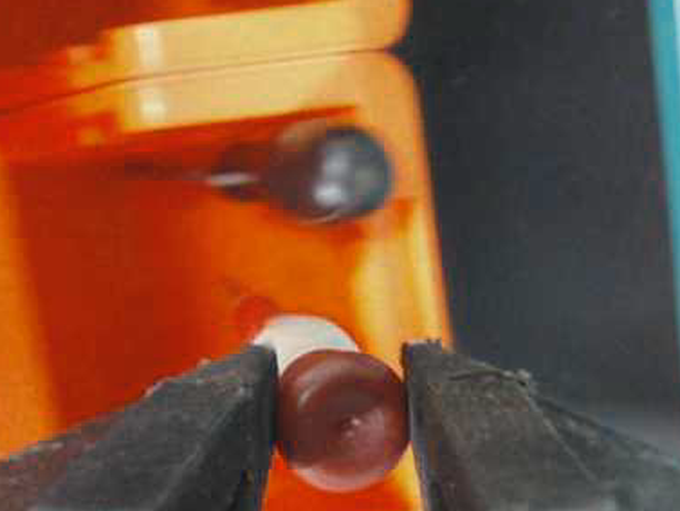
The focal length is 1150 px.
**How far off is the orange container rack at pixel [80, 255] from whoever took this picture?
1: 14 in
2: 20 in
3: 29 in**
1

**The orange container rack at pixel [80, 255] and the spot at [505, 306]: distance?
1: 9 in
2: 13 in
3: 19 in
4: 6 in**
4

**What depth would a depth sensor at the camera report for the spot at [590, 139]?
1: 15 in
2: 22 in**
1

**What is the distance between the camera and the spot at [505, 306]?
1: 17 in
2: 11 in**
1

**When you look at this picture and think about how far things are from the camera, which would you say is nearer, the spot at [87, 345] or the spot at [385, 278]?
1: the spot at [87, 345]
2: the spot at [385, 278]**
2

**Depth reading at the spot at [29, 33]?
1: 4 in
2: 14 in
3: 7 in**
2

